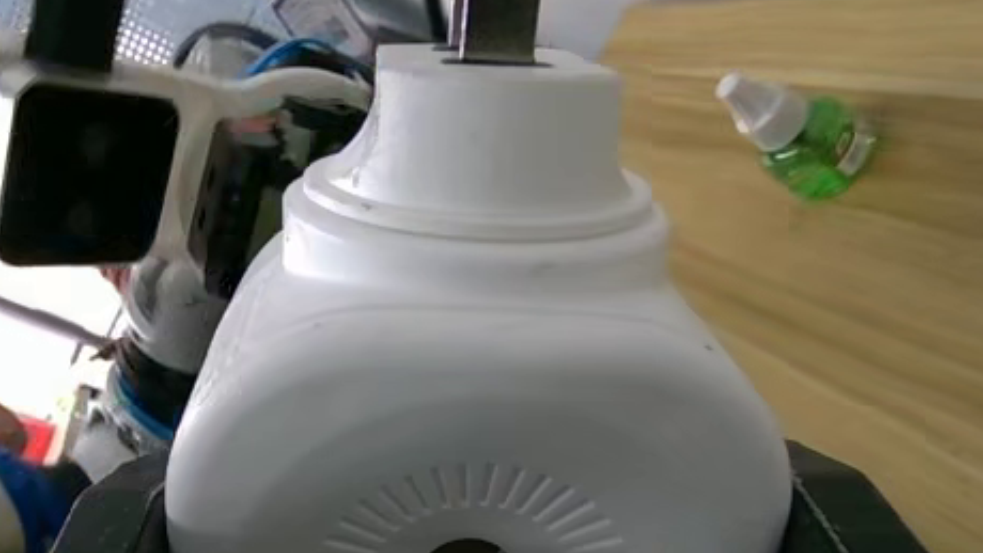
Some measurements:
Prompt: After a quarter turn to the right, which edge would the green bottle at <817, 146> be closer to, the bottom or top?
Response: bottom

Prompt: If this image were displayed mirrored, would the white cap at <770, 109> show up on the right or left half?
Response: left

